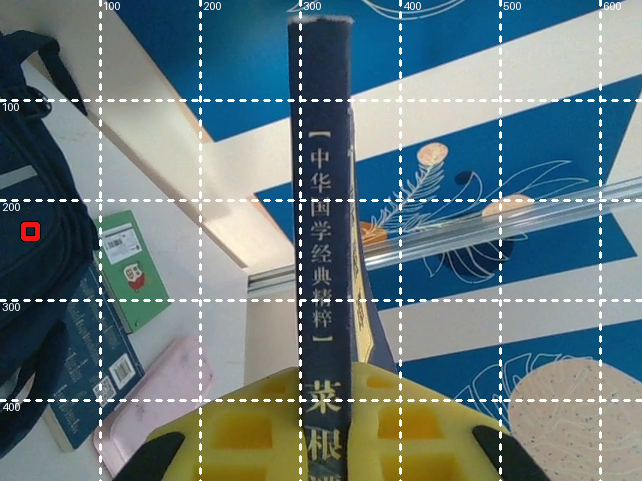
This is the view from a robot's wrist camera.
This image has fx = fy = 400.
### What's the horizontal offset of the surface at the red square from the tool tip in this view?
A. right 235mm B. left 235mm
B.

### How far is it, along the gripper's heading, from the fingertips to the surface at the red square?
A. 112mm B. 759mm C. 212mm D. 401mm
C.

